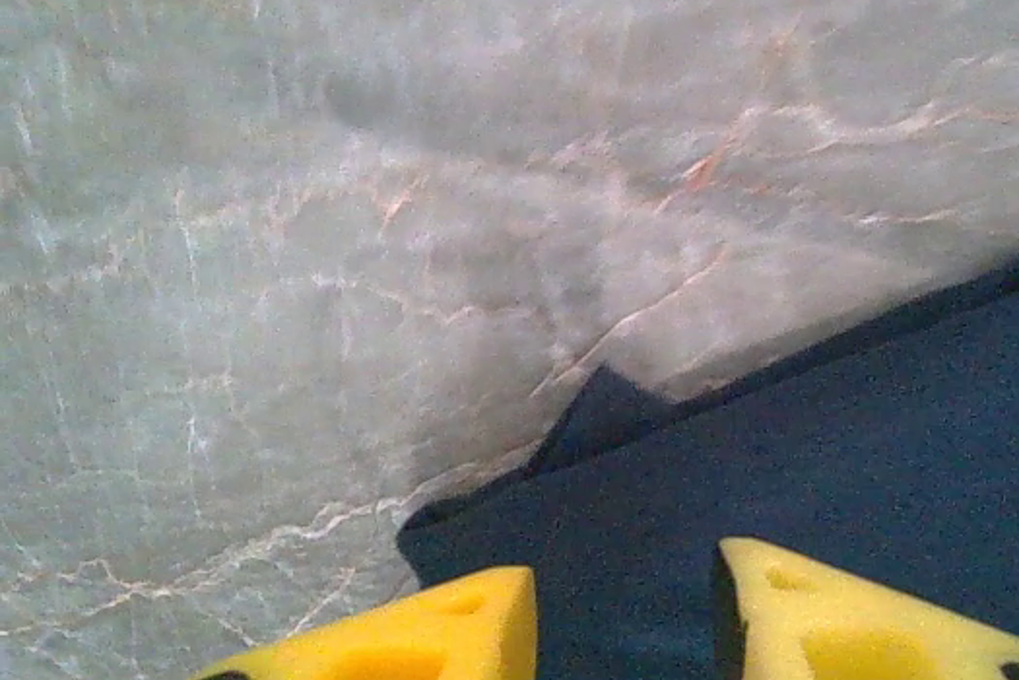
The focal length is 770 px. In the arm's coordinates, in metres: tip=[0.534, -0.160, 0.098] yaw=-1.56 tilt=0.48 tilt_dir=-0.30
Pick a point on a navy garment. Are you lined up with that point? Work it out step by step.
Navy garment: at (1012, 451)
Going straight down, the gripper lands at: (571, 461)
Gap right in the picture ≈ 0.102 m
Gap up in the picture ≈ -0.002 m
Picture right, in the arm's axes = (cos(yaw), sin(yaw)) = (cos(-1.56), sin(-1.56)) = (0.011, -1.000)
Picture up, in the arm's axes = (-sin(yaw), cos(yaw)) = (1.000, 0.011)
Move = gap right · picture right + gap up · picture up = 0.102 · (0.011, -1.000) + (-0.002) · (1.000, 0.011) = (-0.001, -0.102) m
Target = tip + move = (0.534, -0.160) + (-0.001, -0.102) = (0.533, -0.262) m
Distance to move = √((-0.001)² + (-0.102)²) = 0.102 m
Lined up (within 0.02 m)? 0.102 ≥ 0.02, so no
